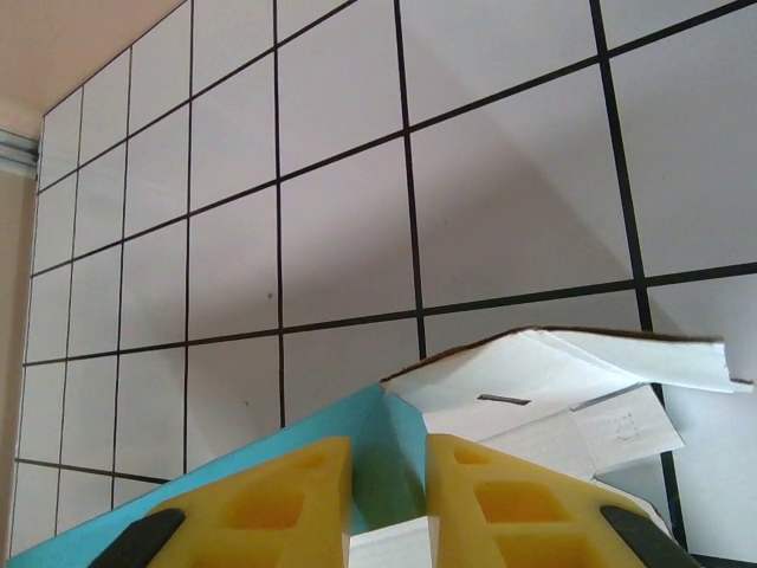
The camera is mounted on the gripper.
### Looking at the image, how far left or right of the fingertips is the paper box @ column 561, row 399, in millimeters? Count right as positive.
+71

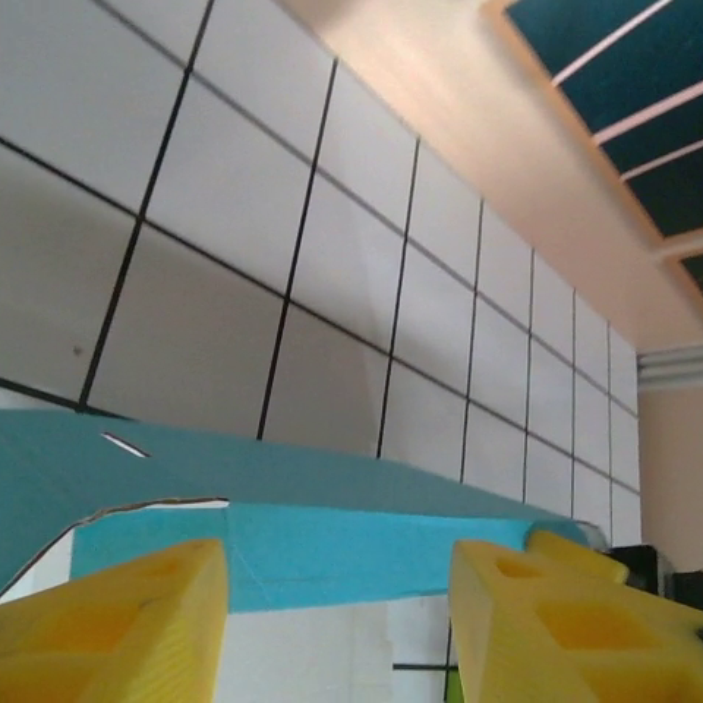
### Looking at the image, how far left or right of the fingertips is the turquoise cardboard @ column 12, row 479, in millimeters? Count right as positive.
-81

